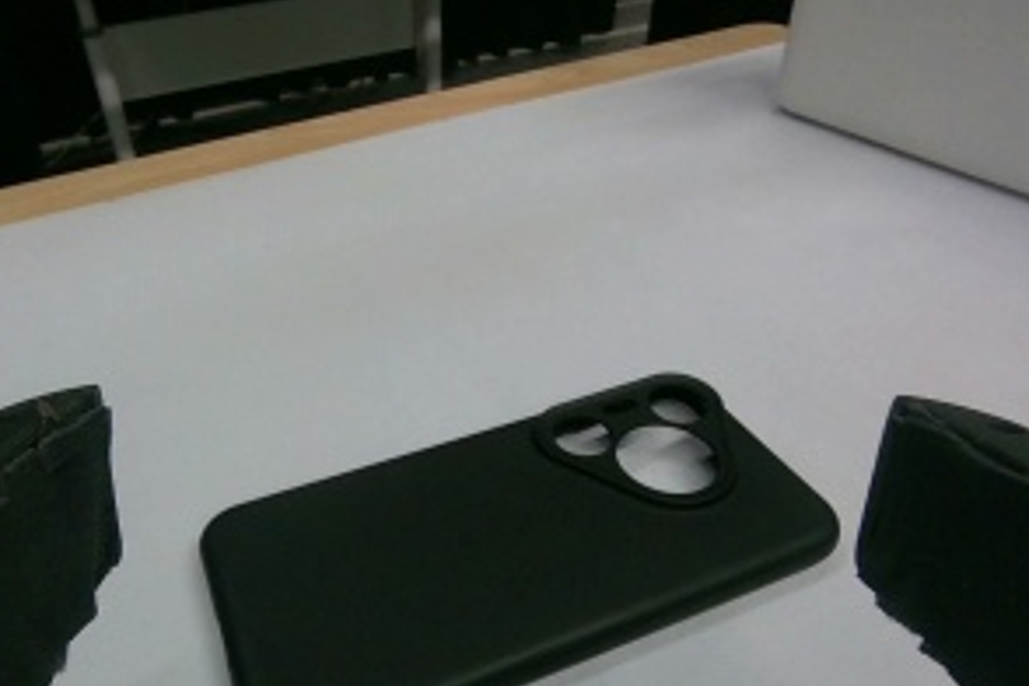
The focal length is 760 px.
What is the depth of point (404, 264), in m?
0.333
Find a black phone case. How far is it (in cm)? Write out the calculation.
Location: (516, 558)
Edges: (227, 653), (785, 467)
Span in pixels = √((785 - 227)² + (653 - 467)²) = 588 px
True span ≈ 16.1 cm
Depth = focal length × true span / span in pixels = 760 × 16.1 / 588 = 20.8 cm
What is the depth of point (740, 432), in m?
0.230
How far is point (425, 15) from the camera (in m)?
1.763
